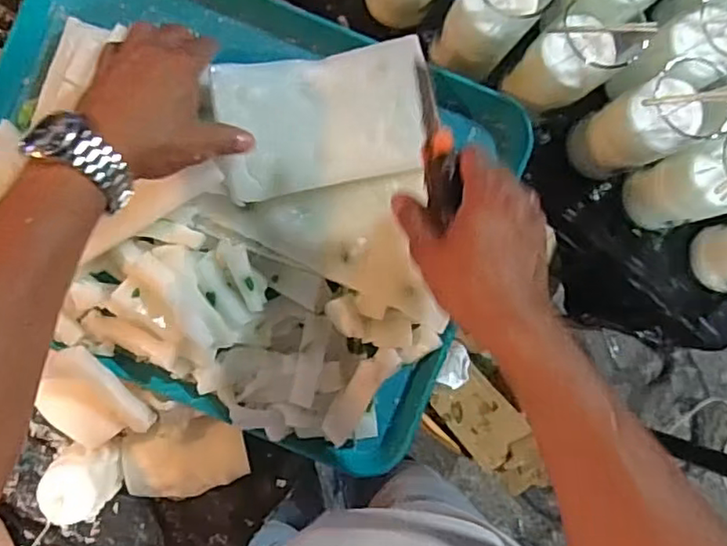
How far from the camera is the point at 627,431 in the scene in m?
0.37

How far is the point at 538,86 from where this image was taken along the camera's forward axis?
0.59 meters

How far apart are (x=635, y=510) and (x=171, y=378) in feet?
1.16

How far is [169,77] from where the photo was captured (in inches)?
15.34

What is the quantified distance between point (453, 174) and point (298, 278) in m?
0.17

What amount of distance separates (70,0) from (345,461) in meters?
0.48

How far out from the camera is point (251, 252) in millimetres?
519

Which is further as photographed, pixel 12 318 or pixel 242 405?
pixel 242 405

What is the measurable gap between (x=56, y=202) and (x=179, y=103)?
4.29 inches

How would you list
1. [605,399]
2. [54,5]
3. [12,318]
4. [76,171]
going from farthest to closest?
[54,5] → [605,399] → [76,171] → [12,318]

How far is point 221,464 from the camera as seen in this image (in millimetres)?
590

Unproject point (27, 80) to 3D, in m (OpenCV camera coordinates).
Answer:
(-0.300, -0.172, 0.507)

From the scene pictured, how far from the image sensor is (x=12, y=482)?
60.9 cm

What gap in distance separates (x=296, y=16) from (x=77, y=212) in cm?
29.2

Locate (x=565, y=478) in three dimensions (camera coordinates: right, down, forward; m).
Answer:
(0.117, 0.122, 0.387)

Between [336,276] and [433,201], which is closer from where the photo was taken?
[433,201]

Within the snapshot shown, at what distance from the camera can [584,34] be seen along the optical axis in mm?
558

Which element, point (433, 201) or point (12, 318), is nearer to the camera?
point (12, 318)

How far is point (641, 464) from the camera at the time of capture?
369 millimetres

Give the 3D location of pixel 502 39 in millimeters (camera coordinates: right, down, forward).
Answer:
(117, -205, 552)

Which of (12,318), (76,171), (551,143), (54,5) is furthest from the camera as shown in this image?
(551,143)

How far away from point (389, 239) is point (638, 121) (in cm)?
24.1

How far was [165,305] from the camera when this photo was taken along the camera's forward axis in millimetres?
482
